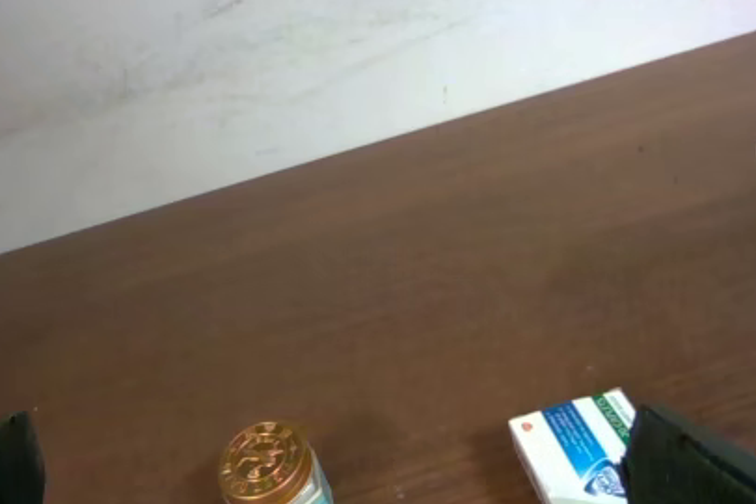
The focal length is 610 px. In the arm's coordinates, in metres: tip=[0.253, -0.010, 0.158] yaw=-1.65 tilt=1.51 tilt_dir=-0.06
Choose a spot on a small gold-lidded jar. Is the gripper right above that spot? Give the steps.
Small gold-lidded jar: pixel (276, 493)
Where the gripper would land: below the image
Gap right in the image ≈ -0.056 m
Gap up in the image ≈ 0.087 m
Image right, in the arm's axes = (cos(yaw), sin(yaw)) = (cos(-1.65), sin(-1.65)) = (-0.079, -0.997)
Image up, in the arm's axes = (-sin(yaw), cos(yaw)) = (0.997, -0.079)
Move = gap right × image right + gap up × image up = -0.056 × (-0.079, -0.997) + 0.087 × (0.997, -0.079) = (0.091, 0.049) m
Target = tip + move = (0.253, -0.010) + (0.091, 0.049) = (0.344, 0.039) m
Length of the move = √(0.091² + 0.049²) = 0.103 m
Lined up (within 0.02 m)? 0.103 ≥ 0.02, so no
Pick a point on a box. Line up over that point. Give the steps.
Box: pixel (570, 437)
Where the gripper would land: below the image
Gap right in the image ≈ 0.061 m
Gap up in the image ≈ 0.105 m
Image right, in the arm's axes = (cos(yaw), sin(yaw)) = (cos(-1.65), sin(-1.65)) = (-0.079, -0.997)
Image up, in the arm's axes = (-sin(yaw), cos(yaw)) = (0.997, -0.079)
Move = gap right × image right + gap up × image up = 0.061 × (-0.079, -0.997) + 0.105 × (0.997, -0.079) = (0.100, -0.069) m
Target = tip + move = (0.253, -0.010) + (0.100, -0.069) = (0.353, -0.079) m
Length of the move = √(0.100² + (-0.069)²) = 0.121 m
Lined up before the move (within 0.02 m)? 0.121 ≥ 0.02, so no
